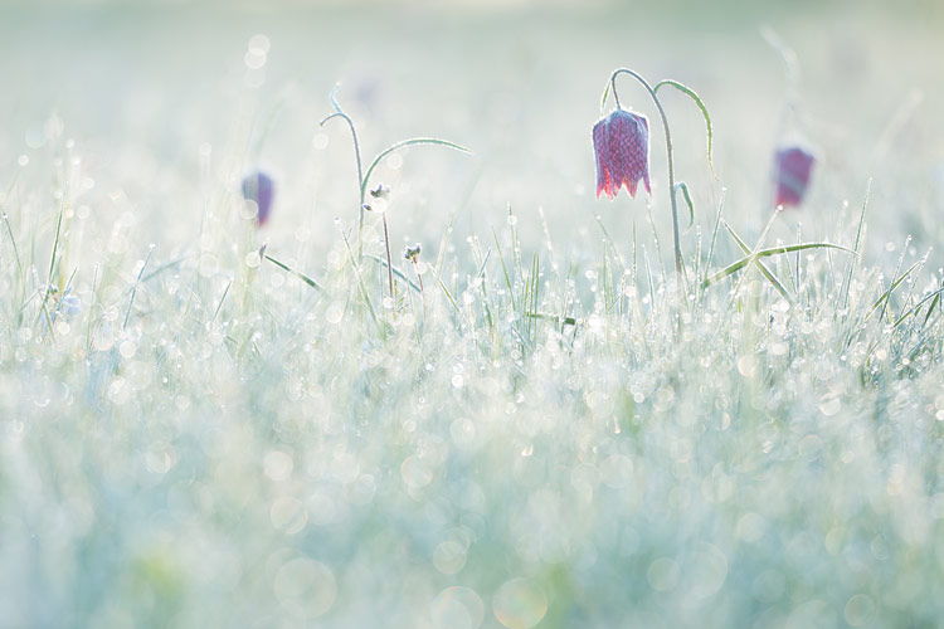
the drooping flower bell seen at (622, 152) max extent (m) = 0.038
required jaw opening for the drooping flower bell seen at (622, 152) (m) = 0.023
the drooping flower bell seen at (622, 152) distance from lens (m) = 0.630
